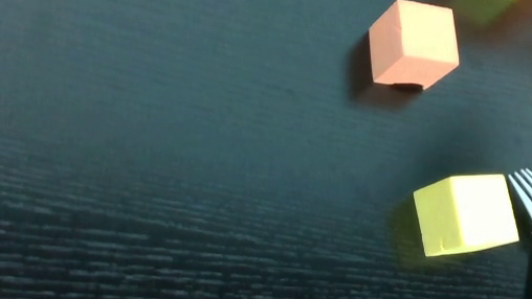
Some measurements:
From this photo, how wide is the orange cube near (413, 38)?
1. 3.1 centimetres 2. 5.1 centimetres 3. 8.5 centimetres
2. 5.1 centimetres

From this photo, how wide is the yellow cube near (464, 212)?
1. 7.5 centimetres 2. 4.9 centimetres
2. 4.9 centimetres

